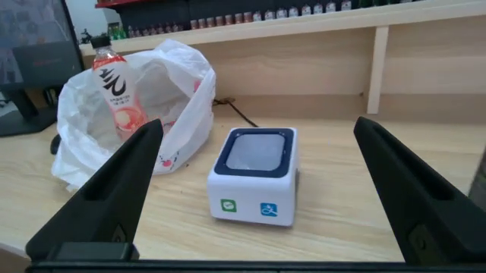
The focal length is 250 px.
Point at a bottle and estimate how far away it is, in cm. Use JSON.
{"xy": [114, 79], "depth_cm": 42.7}
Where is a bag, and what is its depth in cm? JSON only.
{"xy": [172, 69], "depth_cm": 48.3}
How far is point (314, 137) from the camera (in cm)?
42.2
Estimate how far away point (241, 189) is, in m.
0.267
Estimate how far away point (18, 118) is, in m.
0.730
